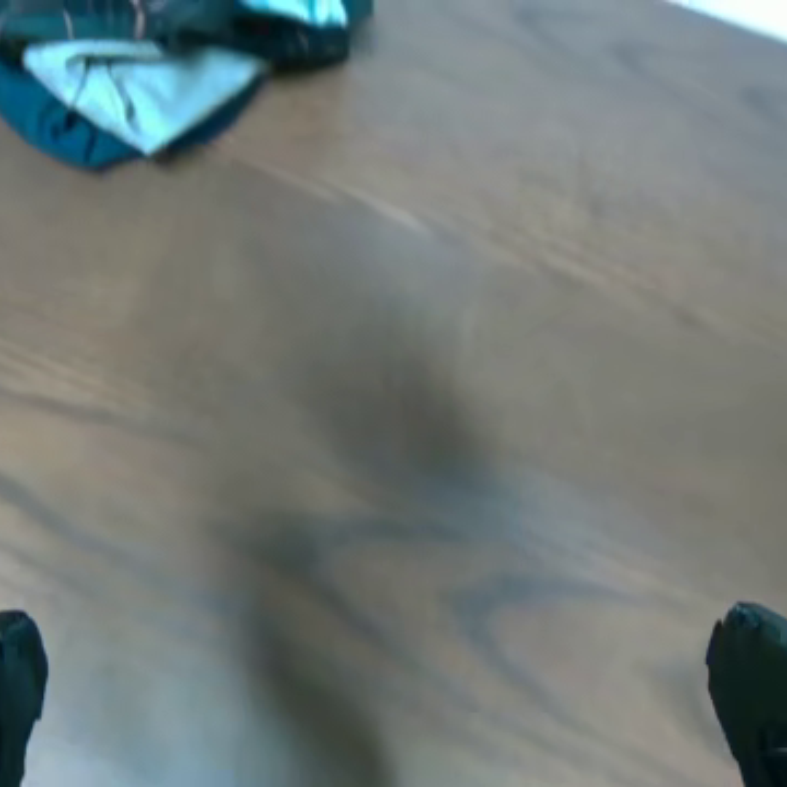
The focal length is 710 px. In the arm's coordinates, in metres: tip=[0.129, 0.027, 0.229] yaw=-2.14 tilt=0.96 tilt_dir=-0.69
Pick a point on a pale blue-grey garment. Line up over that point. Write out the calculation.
Pale blue-grey garment: at (147, 90)
Going straight down, the gripper lands at: (278, 735)
Offset right in the image ≈ -0.099 m
Offset up in the image ≈ 0.318 m
Image right, in the arm's axes = (cos(yaw), sin(yaw)) = (cos(-2.14), sin(-2.14)) = (-0.539, -0.842)
Image up, in the arm's axes = (-sin(yaw), cos(yaw)) = (0.842, -0.539)
Move = offset right × image right + offset up × image up = -0.099 × (-0.539, -0.842) + 0.318 × (0.842, -0.539) = (0.321, -0.088) m
Goal = tip + move = (0.129, 0.027) + (0.321, -0.088) = (0.450, -0.061) m
Distance to move = √(0.321² + (-0.088)²) = 0.333 m
Lined up before the move (within 0.02 m)? 0.333 ≥ 0.02, so no
